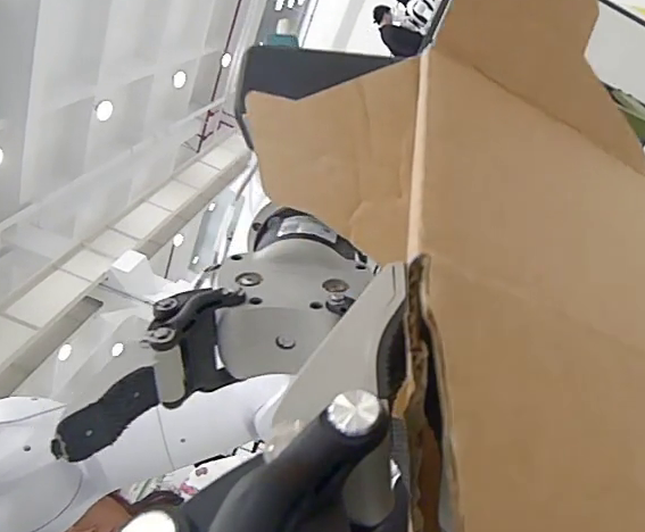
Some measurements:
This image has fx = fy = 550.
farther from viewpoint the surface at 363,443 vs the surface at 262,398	The surface at 262,398.
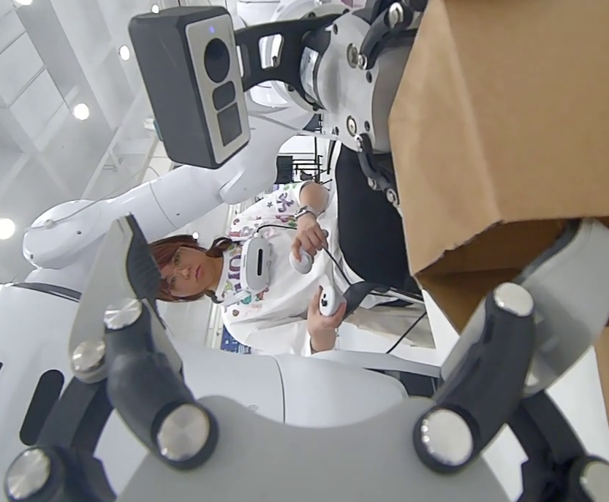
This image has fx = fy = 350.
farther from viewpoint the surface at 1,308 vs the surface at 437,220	The surface at 1,308.
